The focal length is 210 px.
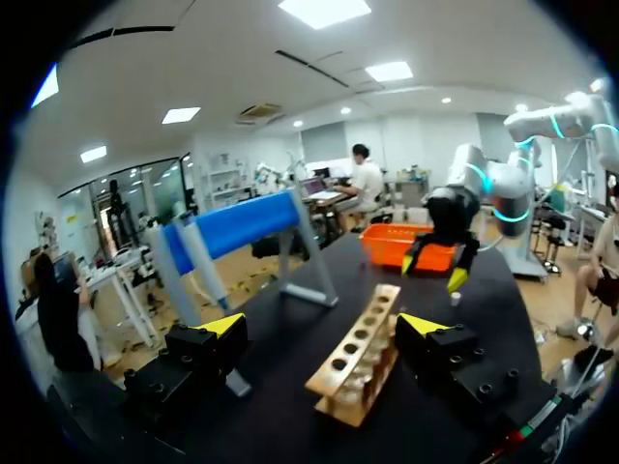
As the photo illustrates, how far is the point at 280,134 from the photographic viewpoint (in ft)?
18.626

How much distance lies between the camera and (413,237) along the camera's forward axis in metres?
0.657

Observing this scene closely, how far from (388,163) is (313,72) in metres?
3.223

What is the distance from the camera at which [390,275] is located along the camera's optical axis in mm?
557

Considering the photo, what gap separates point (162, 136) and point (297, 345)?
503.9 centimetres

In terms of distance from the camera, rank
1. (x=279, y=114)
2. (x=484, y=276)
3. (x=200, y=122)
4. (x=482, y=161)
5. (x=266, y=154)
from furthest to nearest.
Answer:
(x=266, y=154)
(x=279, y=114)
(x=200, y=122)
(x=484, y=276)
(x=482, y=161)

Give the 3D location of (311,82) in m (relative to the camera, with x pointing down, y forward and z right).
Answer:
(-2.612, 2.617, -0.133)

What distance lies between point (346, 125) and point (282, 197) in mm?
5823

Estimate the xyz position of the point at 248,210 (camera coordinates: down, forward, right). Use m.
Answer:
(-0.053, 0.324, -0.119)

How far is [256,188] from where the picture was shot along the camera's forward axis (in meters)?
5.145

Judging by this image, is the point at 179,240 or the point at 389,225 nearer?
the point at 179,240

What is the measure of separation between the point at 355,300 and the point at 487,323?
1.054 ft

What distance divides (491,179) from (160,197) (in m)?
6.070

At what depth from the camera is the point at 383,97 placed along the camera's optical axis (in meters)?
3.201

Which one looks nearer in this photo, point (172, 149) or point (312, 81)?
point (312, 81)

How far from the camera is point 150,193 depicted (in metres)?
3.877

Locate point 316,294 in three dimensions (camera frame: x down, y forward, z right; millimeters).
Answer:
(126, 486, -8)

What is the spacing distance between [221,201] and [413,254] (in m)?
4.722

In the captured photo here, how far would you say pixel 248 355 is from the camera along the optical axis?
0.333 metres

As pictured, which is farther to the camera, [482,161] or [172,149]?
[172,149]

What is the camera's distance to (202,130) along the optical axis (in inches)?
145.63

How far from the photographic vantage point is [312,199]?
225.1 centimetres

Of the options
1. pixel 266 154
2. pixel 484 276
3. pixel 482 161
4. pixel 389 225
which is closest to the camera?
pixel 482 161
